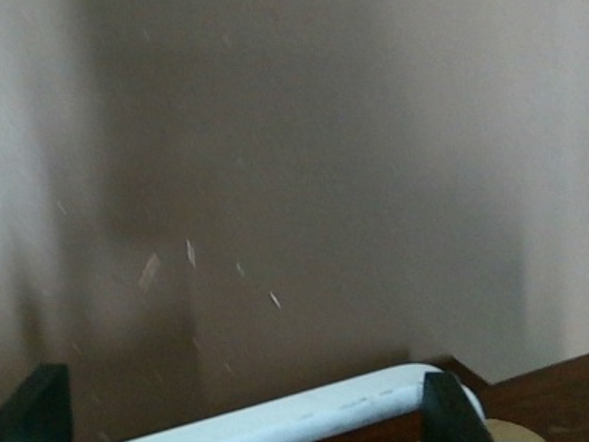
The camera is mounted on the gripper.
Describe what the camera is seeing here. Most of the view is a plain grey-brown surface with soft shadows and a few pale scuffs or chips. Along the bottom there's a long white rounded bar, with dark reddish-brown wood and a bit of something tan at the lower right. Two black gripper fingers poke in at the bottom edge.
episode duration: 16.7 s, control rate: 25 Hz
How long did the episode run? The episode ran for 16.7 s.
Compute the norm of the vector from the handle at x=243, y=431 to the surface at x=27, y=61. In millimetres, please. roughly 174mm
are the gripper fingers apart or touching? apart
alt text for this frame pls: Wrist camera view of a scuffed, shadowed surface
